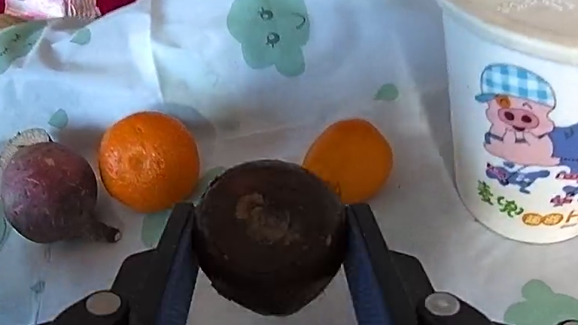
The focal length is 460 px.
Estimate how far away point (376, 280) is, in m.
0.084
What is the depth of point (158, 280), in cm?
8.5
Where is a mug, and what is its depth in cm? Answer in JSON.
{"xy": [557, 106], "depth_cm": 11.3}
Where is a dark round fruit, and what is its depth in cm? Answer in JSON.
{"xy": [269, 249], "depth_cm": 10.1}
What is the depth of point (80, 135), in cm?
26.1
